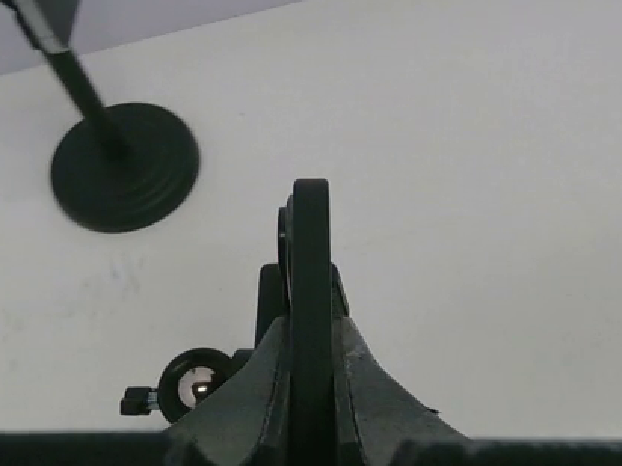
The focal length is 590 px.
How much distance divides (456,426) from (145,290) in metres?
0.219

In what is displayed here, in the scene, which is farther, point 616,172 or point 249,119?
point 249,119

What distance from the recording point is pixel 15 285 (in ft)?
1.354

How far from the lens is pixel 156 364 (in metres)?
0.374

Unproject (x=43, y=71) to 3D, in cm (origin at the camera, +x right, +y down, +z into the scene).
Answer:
(-23.1, -13.9, 51.9)

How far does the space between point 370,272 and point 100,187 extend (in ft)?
0.664

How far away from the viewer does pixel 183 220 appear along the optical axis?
1.399 ft

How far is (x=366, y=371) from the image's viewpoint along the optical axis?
10.3 cm

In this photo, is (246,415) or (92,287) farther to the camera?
(92,287)

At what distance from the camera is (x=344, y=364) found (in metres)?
0.106

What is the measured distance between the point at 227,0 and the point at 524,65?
25.4 cm

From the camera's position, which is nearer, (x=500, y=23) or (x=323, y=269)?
(x=323, y=269)

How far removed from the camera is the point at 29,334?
0.393m

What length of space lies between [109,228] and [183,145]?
3.21 inches

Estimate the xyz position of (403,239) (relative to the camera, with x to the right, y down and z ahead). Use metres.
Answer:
(0.063, 0.004, 0.402)

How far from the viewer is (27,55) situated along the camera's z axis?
0.513 meters

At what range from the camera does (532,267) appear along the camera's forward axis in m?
0.382

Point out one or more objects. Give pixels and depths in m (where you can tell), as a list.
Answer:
- small knob (138,401)
- tall phone stand (123,166): 0.433 m
- thin dark slab (311,252): 0.115 m
